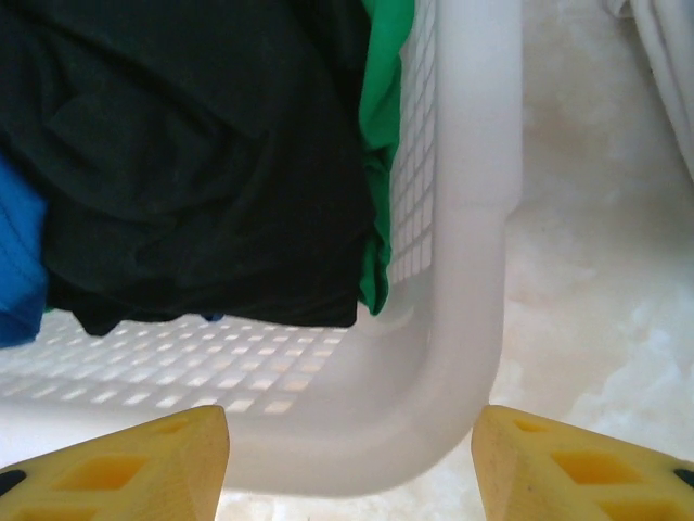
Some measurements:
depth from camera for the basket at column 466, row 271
92 millimeters
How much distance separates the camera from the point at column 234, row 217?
140 millimeters
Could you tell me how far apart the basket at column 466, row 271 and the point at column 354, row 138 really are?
80 millimeters
